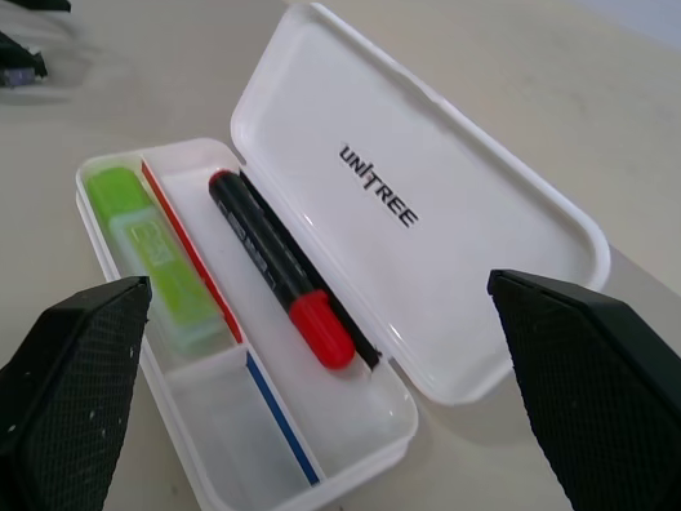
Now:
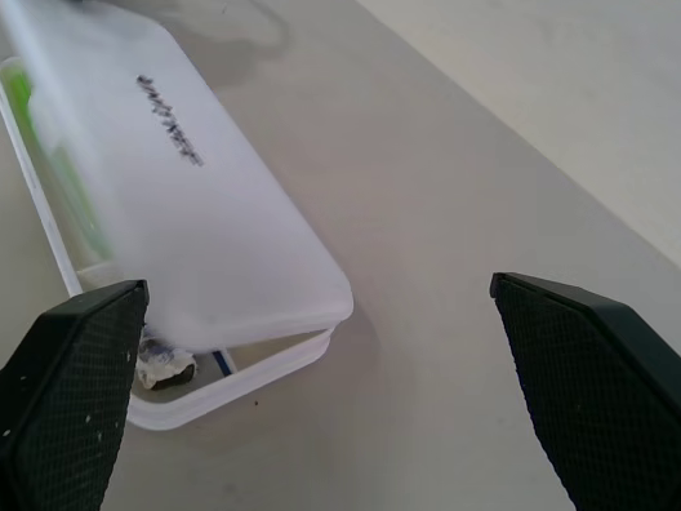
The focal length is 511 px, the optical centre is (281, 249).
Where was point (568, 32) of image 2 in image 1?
[601, 109]
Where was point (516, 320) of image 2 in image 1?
on the gripper
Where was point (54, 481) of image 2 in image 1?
on the gripper
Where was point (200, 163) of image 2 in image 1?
moved
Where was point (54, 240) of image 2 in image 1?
hidden
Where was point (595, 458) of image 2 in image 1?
on the gripper
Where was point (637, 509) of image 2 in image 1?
on the gripper
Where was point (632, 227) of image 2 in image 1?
out of view
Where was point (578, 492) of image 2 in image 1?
on the gripper
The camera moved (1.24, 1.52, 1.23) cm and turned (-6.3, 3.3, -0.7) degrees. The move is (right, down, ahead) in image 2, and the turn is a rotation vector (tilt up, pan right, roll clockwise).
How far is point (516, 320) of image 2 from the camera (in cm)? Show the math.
In image 1: it moves with the camera, so can't triangulate
Depth by eye ≈ 9.4 cm
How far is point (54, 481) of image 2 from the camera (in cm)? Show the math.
In image 1: it moves with the camera, so can't triangulate
Depth by eye ≈ 6.2 cm
